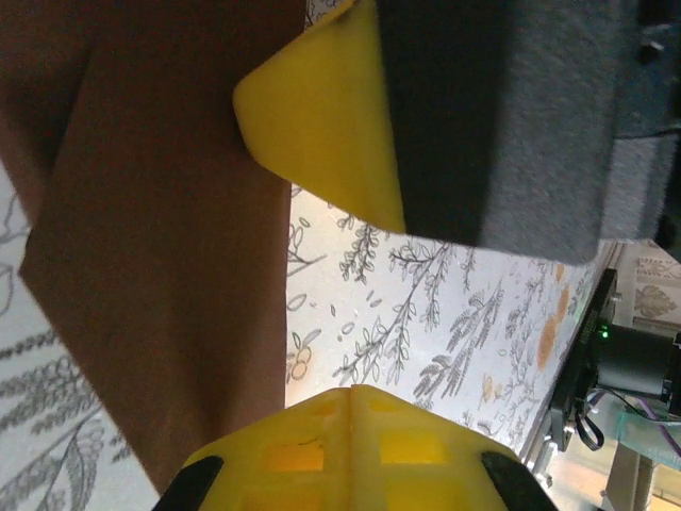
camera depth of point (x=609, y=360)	14.5 inches
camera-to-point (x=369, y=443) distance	2.6 inches
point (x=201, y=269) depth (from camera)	3.3 inches
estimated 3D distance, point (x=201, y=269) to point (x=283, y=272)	0.9 inches
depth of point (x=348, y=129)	2.5 inches
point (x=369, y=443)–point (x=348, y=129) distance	2.0 inches
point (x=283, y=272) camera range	4.0 inches
